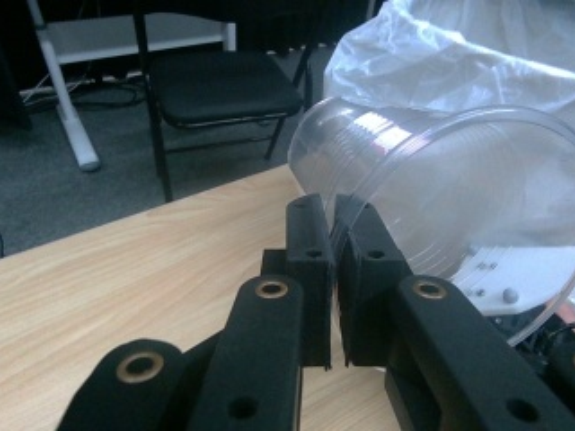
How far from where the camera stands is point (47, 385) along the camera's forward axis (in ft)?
0.944

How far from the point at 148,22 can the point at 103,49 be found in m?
0.216

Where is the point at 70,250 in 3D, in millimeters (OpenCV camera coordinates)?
(-212, 34, 383)

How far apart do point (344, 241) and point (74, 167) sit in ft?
5.199

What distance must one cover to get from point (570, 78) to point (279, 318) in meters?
0.169

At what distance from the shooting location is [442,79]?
192 mm

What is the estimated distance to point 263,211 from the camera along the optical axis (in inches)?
17.52

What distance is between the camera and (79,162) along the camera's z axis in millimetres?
1412

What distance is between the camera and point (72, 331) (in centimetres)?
32.1

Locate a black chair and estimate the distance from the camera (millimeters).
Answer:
(220,85), 1052 millimeters

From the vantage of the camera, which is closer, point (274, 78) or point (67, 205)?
point (274, 78)

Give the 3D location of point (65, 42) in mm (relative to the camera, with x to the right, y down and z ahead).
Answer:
(-843, -659, 1479)

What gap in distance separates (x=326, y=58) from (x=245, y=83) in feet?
4.763

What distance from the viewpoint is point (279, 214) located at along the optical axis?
442 mm

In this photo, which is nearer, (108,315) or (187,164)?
(108,315)

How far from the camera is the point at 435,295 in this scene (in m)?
0.072

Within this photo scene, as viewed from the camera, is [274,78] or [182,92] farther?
[274,78]

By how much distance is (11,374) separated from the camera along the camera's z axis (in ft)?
0.957
